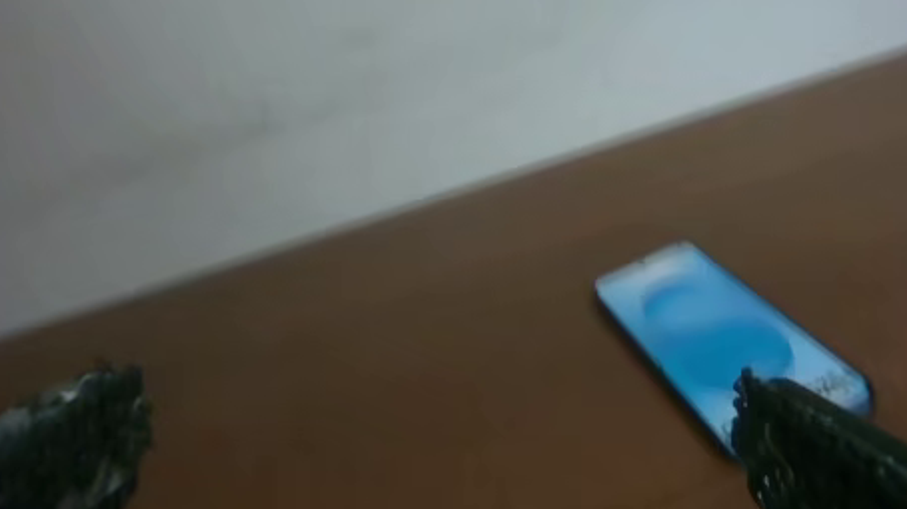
Q: how far in front of the tool tip is the phone @ (704,326), along the approach
Round it.
A: approximately 9 in
Q: left/right distance from the fingertips to the phone @ (704,326)
Round it.
A: right: 6 in
